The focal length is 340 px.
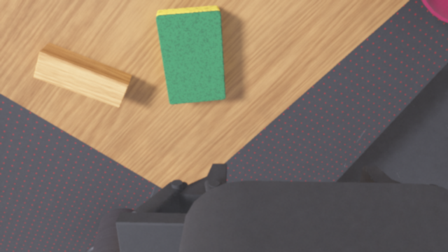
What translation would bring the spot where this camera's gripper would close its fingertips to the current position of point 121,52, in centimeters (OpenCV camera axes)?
(-15.8, -11.2, 25.2)

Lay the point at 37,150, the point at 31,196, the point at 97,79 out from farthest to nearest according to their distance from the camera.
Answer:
the point at 31,196 > the point at 37,150 > the point at 97,79

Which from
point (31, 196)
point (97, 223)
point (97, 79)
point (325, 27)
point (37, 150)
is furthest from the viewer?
point (97, 223)

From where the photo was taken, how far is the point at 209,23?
1.220 ft

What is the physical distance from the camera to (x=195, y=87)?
0.412 metres

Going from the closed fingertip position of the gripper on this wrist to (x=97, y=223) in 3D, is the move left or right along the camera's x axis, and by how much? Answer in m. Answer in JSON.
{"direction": "left", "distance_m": 0.244}

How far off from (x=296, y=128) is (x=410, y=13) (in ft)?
0.684

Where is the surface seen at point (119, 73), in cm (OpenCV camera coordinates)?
(-12.9, -6.5, 41.2)

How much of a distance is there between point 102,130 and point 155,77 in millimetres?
110

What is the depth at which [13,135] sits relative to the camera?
45.5 cm

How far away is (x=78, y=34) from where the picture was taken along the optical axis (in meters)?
0.392

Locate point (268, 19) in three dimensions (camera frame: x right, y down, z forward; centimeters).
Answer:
(5.4, -12.9, 40.6)

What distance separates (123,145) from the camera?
18.92 inches

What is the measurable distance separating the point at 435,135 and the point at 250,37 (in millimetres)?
466

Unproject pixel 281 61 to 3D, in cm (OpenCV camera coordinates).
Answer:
(7.4, -8.4, 43.7)

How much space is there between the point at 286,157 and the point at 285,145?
0.025 metres

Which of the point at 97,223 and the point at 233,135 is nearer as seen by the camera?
the point at 233,135

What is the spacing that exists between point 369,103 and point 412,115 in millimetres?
300

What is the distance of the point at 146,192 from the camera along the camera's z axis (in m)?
0.534

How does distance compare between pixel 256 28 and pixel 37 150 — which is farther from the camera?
pixel 37 150

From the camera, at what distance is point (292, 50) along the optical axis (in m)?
0.431

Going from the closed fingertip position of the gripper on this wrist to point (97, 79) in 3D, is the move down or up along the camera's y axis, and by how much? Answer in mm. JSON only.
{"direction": "up", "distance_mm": 76}

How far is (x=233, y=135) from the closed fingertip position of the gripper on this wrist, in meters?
0.335

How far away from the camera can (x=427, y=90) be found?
0.710m

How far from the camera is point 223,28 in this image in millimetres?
406

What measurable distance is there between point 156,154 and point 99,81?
146mm
